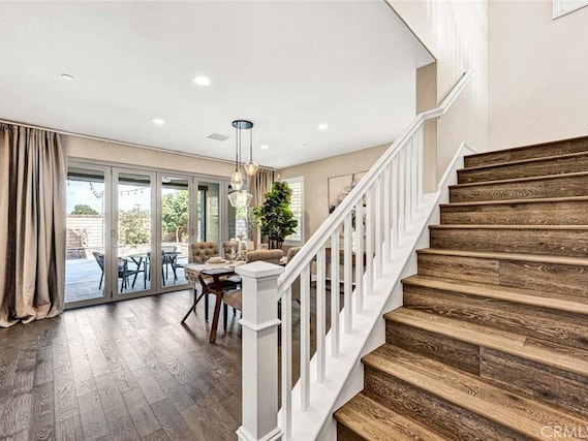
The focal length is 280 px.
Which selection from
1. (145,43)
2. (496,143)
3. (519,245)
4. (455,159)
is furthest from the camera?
(496,143)

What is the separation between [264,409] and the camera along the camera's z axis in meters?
1.13

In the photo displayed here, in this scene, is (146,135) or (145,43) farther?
(146,135)

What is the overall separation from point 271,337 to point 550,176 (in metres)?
2.27

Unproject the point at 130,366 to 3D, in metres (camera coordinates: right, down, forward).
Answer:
(-1.42, 1.27, 2.48)

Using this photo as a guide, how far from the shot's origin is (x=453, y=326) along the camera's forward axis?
4.93 ft

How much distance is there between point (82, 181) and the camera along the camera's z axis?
4.40m

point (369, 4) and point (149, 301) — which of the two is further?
point (149, 301)

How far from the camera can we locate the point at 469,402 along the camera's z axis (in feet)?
3.80

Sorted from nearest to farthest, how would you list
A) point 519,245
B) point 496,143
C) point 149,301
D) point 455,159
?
1. point 519,245
2. point 455,159
3. point 496,143
4. point 149,301

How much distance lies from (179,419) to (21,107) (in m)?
3.81

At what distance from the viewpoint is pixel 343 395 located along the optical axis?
1.40 meters

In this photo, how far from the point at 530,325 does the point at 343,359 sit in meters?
0.91

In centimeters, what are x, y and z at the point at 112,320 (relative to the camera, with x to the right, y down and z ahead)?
(-237, 131, 371)

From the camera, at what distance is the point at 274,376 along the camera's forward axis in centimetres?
118

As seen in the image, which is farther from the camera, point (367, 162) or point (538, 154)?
point (367, 162)

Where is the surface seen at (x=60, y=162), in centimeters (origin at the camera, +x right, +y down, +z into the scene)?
(-332, -82, 405)

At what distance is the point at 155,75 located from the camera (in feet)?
8.54

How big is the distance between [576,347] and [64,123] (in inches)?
209

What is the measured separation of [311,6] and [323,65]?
667 millimetres

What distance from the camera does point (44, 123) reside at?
3.78 m

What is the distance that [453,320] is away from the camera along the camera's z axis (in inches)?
62.3

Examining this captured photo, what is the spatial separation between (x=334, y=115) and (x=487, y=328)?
2.86 metres
